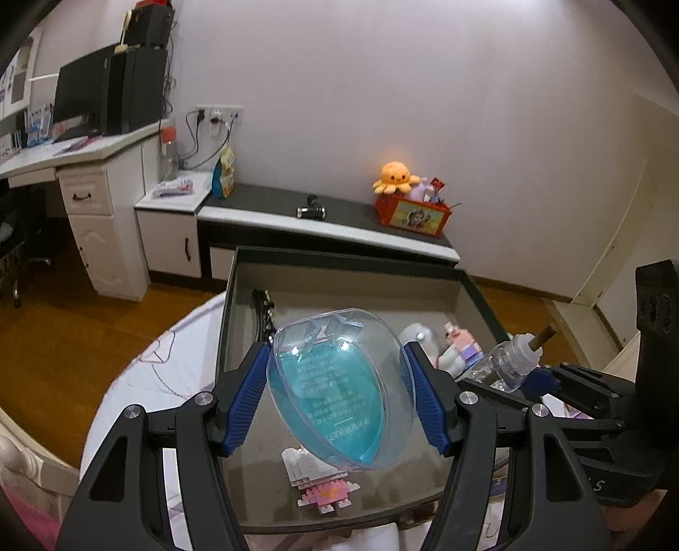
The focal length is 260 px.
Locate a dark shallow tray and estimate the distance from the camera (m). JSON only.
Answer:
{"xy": [340, 260], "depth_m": 0.273}

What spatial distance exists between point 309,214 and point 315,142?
0.384 meters

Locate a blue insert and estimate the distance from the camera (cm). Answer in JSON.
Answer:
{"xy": [340, 390], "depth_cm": 11.1}

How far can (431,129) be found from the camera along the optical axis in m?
1.083

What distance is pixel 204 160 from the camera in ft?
3.569

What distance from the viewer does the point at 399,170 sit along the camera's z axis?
1.078 meters

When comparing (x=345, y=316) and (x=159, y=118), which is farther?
(x=159, y=118)

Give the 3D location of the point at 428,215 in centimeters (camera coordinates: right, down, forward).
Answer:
(45.7, -30.3, 117.0)

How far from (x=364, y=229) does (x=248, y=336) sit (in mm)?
949

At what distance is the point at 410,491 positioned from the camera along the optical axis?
0.150m

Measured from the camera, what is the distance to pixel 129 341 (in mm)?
835

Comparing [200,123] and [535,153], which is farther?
[535,153]

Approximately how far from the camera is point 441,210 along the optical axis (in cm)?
115.3

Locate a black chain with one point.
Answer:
(263, 314)

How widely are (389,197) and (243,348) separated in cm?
106.6

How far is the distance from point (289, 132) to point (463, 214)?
108.9 cm

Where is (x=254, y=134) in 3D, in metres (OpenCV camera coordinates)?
(-0.370, -0.679, 1.055)

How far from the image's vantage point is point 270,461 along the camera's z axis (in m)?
0.153

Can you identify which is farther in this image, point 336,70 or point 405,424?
point 336,70

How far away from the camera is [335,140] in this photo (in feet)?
3.660
